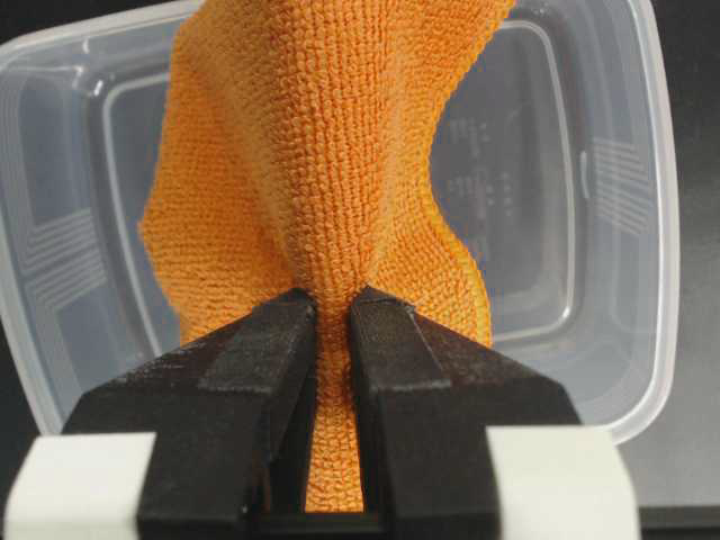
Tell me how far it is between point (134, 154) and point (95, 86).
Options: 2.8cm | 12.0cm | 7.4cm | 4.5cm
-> 2.8cm
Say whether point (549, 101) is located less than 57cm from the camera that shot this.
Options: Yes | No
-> Yes
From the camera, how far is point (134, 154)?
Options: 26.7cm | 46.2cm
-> 26.7cm
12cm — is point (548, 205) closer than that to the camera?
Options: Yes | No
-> No
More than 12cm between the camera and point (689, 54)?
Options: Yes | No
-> Yes
